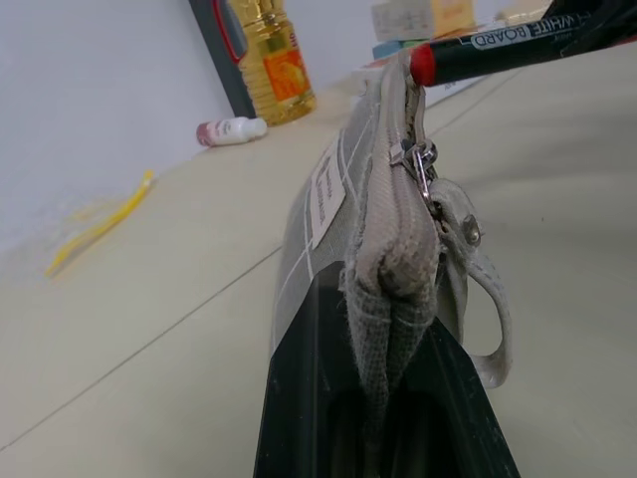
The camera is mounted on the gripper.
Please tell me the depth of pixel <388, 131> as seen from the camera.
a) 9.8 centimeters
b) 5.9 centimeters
a) 9.8 centimeters
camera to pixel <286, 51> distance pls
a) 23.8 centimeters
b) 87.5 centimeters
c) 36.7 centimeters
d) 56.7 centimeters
d) 56.7 centimeters
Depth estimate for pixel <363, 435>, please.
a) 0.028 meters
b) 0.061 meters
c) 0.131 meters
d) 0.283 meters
b) 0.061 meters
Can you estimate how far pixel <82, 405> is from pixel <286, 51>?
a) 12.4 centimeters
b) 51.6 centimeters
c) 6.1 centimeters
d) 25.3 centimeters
b) 51.6 centimeters
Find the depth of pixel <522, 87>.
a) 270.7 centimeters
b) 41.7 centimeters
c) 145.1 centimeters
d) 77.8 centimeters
b) 41.7 centimeters
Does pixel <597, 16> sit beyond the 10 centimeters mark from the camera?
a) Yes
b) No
a) Yes
